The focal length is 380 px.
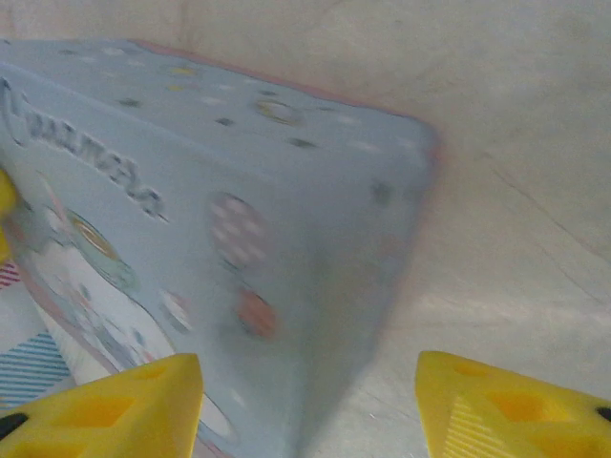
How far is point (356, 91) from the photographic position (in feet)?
0.419

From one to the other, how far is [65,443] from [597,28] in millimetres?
137

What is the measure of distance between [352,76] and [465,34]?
0.120ft

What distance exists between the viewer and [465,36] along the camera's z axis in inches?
4.07

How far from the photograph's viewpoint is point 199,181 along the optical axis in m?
0.080

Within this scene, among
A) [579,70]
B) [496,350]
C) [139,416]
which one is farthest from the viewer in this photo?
[496,350]

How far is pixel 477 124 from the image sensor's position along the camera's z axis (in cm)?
11.0

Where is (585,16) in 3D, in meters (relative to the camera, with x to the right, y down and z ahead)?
(0.067, -0.050, 0.088)

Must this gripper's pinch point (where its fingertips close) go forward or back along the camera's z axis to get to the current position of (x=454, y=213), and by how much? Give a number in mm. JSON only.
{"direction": "forward", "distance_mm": 32}

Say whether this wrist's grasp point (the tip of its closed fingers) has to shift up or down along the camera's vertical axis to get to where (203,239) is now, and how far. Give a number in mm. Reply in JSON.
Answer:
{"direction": "up", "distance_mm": 33}

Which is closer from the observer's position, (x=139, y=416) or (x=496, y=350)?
(x=139, y=416)

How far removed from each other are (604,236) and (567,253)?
0.010 metres

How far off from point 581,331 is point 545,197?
4.5 cm

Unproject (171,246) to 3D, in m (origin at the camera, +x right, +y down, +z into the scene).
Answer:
(-0.033, 0.004, 0.096)

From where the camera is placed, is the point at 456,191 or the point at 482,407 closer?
the point at 482,407

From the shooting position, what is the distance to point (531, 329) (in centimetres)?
12.5

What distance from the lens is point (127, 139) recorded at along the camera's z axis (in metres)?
0.089

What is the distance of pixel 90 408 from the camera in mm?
72

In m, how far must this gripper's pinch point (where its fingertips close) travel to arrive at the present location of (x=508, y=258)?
0.075

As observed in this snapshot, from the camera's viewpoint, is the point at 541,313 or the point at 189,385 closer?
the point at 189,385

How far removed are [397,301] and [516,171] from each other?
6.8cm

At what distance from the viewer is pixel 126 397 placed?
0.071 metres

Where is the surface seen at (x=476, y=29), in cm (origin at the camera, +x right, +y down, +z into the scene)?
(4.8, -5.5, 10.1)

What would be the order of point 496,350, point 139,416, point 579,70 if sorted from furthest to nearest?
point 496,350, point 579,70, point 139,416

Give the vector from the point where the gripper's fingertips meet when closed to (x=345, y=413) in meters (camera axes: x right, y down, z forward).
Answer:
(0.022, 0.064, 0.110)

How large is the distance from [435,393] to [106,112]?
0.099 metres

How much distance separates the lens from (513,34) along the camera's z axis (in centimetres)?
9.7
